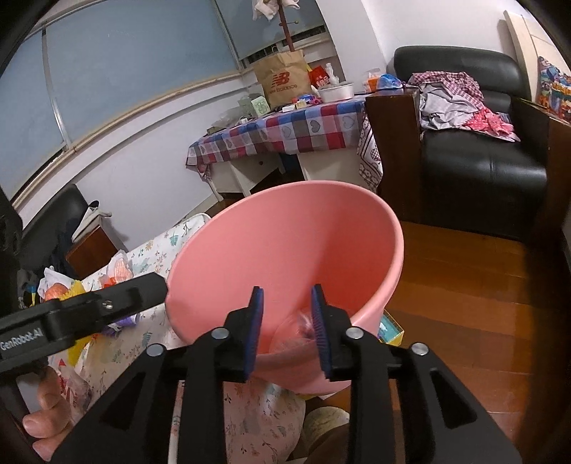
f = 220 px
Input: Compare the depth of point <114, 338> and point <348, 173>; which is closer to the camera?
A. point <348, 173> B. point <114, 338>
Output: B.
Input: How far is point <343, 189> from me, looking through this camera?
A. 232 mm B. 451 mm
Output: A.
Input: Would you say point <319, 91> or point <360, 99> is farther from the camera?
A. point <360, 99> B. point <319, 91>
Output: B.
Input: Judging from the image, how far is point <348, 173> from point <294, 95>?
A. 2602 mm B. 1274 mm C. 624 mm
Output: C.
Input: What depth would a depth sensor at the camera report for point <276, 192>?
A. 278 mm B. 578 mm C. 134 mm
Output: A.
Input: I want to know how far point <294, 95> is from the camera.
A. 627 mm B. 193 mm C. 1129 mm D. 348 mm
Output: C.
